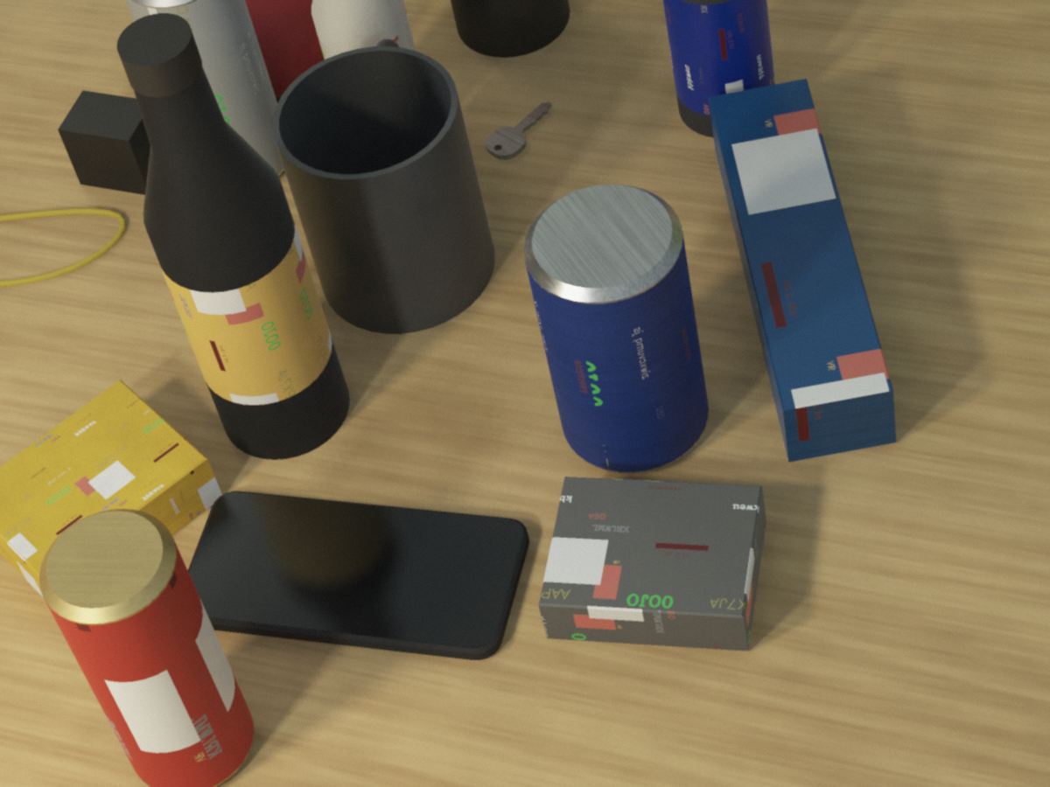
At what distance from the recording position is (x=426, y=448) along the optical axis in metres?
1.110

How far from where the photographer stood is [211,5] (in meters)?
1.138

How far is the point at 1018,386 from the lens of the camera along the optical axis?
1.081m

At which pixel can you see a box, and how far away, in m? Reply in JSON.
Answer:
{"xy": [654, 563], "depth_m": 1.018}

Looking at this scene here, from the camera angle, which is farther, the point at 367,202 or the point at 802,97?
the point at 802,97

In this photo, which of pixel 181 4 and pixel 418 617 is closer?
pixel 418 617

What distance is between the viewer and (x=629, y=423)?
1.051 meters

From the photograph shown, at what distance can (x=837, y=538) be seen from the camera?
1.044 meters

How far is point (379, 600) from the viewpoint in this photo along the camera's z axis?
3.443 ft

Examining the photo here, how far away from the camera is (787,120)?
45.43 inches

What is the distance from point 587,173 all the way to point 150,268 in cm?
22.0

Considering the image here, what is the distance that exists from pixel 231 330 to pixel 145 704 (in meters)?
0.177

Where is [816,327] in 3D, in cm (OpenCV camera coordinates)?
(12.7, -2.9, 107.1)

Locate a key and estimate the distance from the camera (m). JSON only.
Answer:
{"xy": [514, 135], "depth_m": 1.224}

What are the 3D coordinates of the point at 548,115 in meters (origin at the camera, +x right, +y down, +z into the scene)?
(0.012, -0.140, 1.235)

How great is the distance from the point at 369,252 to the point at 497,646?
0.650ft

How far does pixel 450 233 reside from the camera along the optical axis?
3.678ft

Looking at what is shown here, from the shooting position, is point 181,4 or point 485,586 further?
point 181,4

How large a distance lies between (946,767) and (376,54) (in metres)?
0.416
